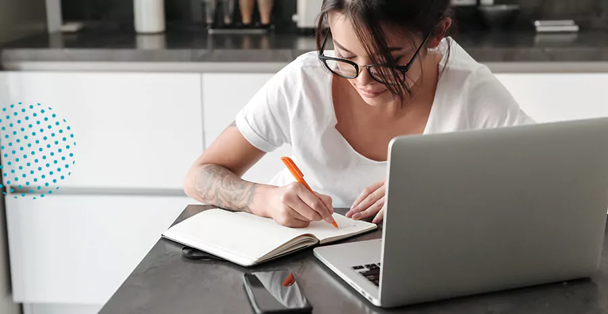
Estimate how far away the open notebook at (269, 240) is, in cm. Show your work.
Edge pixels: (179, 221), (374, 229)
Physical span: about 30.7 cm
Apparent span = sqrt((374 - 179)^2 + (229 - 221)^2) = 195 px
Focal length: about 670 px
Distance = focal length * physical span / apparent span = 670 * 30.7 / 195 = 105.5 cm
